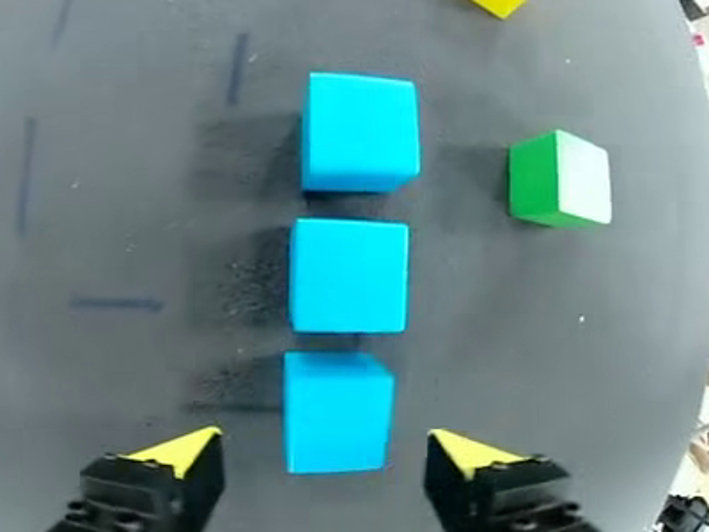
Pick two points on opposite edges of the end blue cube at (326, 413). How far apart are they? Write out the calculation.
Physical size ≈ 3.2 cm
Endpoints: (282, 413), (392, 413)
Apparent size = 392 − 282 = 110 px
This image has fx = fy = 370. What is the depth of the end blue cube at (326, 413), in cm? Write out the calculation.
Depth = focal length × physical size ÷ apparent size = 370 × 3.2 ÷ 110 = 10.8 cm
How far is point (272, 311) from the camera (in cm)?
12.5
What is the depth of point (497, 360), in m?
0.140
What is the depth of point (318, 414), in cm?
10.1
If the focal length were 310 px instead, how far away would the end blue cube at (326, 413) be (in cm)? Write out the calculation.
Depth = focal length × physical size ÷ apparent size = 310 × 3.2 ÷ 110 = 9.0 cm
